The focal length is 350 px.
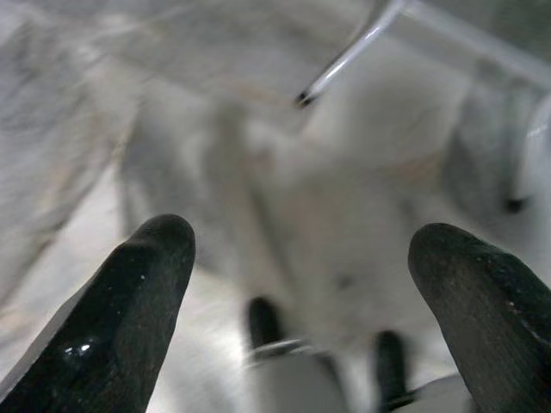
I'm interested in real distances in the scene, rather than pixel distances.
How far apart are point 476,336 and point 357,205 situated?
0.691 metres

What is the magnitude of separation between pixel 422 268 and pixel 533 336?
0.037 m

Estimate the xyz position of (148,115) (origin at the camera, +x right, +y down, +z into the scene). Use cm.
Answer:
(-26.3, -18.2, 69.5)

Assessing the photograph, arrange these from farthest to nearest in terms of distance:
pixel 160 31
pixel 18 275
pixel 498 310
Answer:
pixel 160 31 → pixel 18 275 → pixel 498 310

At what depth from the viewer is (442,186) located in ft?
2.562

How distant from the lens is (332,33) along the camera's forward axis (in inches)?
31.23

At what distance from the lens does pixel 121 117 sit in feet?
2.244

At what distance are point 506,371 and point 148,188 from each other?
26.06 inches

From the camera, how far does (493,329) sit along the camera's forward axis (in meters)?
0.066

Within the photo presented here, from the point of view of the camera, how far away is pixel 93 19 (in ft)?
2.465

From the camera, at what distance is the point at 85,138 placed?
2.170ft

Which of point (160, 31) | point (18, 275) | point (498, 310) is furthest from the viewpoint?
point (160, 31)

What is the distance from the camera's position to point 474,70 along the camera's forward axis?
818mm

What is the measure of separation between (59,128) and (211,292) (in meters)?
0.426

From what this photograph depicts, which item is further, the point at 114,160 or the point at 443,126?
the point at 443,126

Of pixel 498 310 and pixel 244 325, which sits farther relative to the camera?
pixel 244 325

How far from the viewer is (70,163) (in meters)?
0.648

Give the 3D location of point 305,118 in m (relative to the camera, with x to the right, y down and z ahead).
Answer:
(0.053, -0.188, 0.741)

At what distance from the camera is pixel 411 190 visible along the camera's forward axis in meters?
0.775

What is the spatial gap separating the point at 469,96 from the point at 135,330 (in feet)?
3.030

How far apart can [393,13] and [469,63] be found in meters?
0.268

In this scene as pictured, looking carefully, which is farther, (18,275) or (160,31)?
(160,31)

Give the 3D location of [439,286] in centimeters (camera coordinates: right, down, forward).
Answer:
(3.9, 2.0, 8.6)
